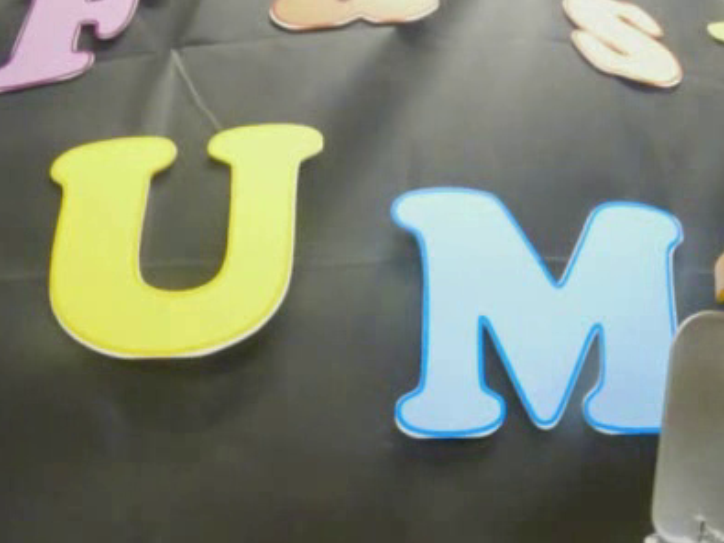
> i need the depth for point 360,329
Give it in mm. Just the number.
675
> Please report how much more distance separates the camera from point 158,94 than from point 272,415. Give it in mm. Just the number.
125
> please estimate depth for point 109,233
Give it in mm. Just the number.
675
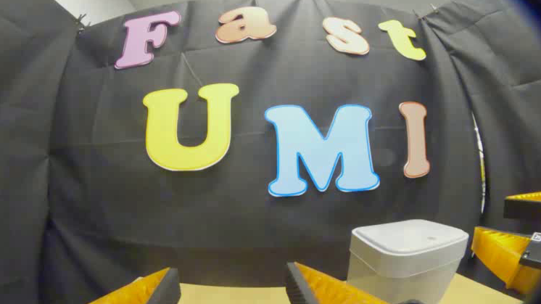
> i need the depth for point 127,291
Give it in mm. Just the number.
75
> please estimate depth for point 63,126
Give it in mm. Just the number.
682
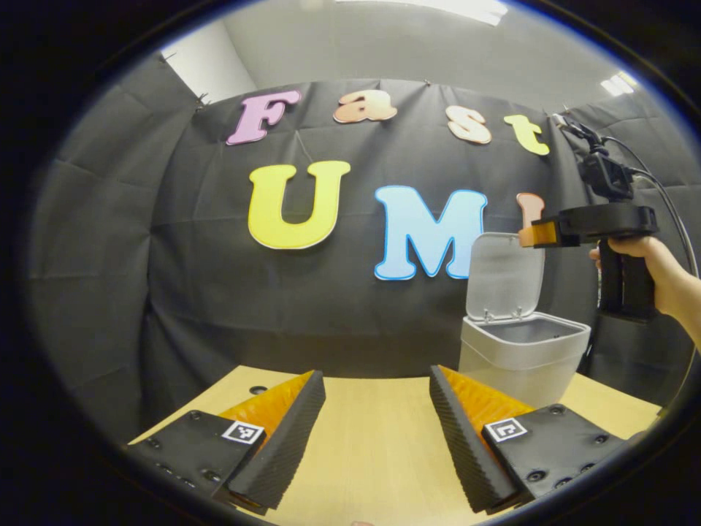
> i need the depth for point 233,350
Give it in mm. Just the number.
728
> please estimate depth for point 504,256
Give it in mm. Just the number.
440
